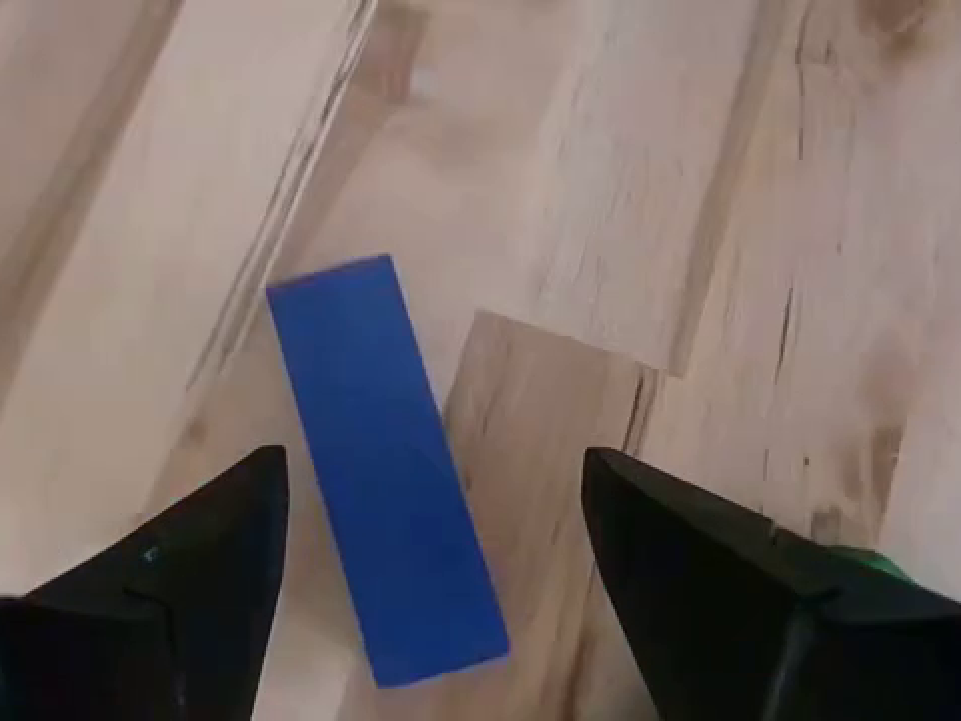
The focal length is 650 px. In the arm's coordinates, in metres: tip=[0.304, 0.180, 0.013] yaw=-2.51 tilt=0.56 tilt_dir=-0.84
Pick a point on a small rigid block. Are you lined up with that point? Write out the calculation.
Small rigid block: at (387, 467)
Spot straight below the gripper: (451, 473)
Gap right in the picture ≈ -0.012 m
Gap up in the picture ≈ 0.001 m
Picture right, in the arm's axes = (cos(yaw), sin(yaw)) = (cos(-2.51), sin(-2.51)) = (-0.807, -0.590)
Picture up, in the arm's axes = (-sin(yaw), cos(yaw)) = (0.590, -0.807)
Move = gap right · picture right + gap up · picture up = -0.012 · (-0.807, -0.590) + 0.001 · (0.590, -0.807) = (0.010, 0.006) m
New position = tip + move = (0.304, 0.180) + (0.010, 0.006) = (0.314, 0.186) m
Distance to move = √(0.010² + 0.006²) = 0.012 m
Lined up (within 0.02 m)? 0.012 < 0.02, so yes
